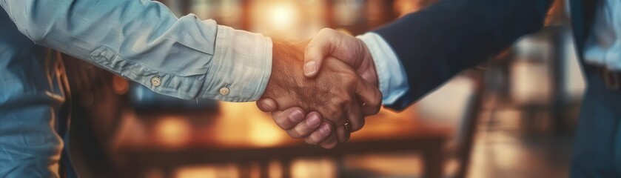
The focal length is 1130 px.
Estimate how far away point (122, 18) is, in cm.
132.7
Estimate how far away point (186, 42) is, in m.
1.365
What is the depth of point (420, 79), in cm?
165.5
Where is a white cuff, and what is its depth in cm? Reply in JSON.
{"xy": [238, 66], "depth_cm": 140.7}
